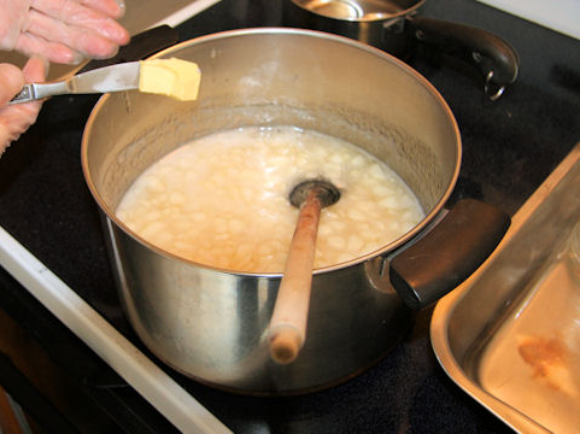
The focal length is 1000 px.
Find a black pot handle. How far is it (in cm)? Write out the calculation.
Location: (447, 252)
Opposite edges: (399, 294), (498, 209)
Size in the image = sqrt((498 - 399)^2 + (294 - 209)^2) = 130 px
Actual size: about 8.2 cm
Depth = focal length * actual size / size in the image = 1000 * 8.2 / 130 = 63.1 cm
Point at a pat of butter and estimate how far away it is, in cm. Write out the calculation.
Location: (170, 78)
Opposite edges: (140, 72), (199, 83)
Size in the image = sqrt((199 - 140)^2 + (83 - 72)^2) = 60 px
Actual size: about 4.5 cm
Depth = focal length * actual size / size in the image = 1000 * 4.5 / 60 = 75.0 cm
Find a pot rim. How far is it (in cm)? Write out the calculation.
Location: (323, 269)
Opposite edges: (85, 168), (461, 146)
Size in the image = sqrt((461 - 85)^2 + (168 - 146)^2) = 377 px
Actual size: about 23.9 cm
Depth = focal length * actual size / size in the image = 1000 * 23.9 / 377 = 63.4 cm
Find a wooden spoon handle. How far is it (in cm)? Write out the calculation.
Location: (296, 287)
Opposite edges: (281, 363), (312, 193)
Size in the image = sqrt((312 - 281)^2 + (363 - 193)^2) = 173 px
Actual size: about 10.0 cm
Depth = focal length * actual size / size in the image = 1000 * 10.0 / 173 = 57.8 cm
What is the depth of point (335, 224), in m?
0.807
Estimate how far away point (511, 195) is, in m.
0.849
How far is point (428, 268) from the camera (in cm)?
62.1
